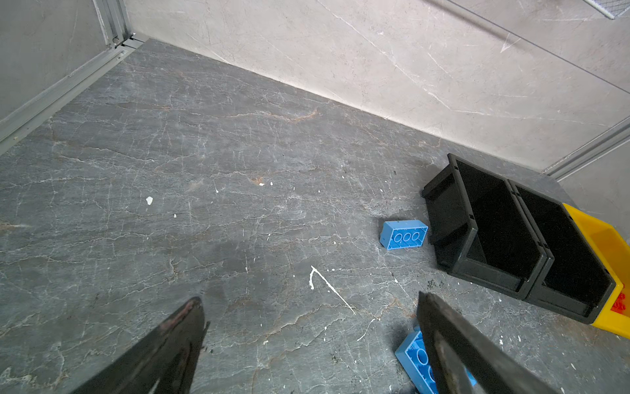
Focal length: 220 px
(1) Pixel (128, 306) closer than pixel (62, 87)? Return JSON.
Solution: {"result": true}
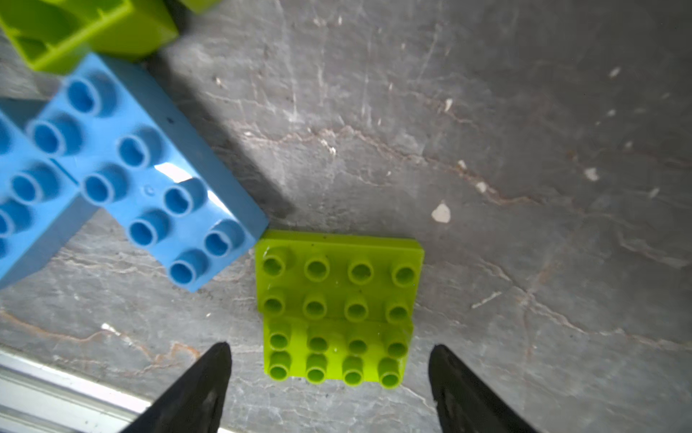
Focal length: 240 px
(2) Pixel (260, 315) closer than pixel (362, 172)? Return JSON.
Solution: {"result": false}
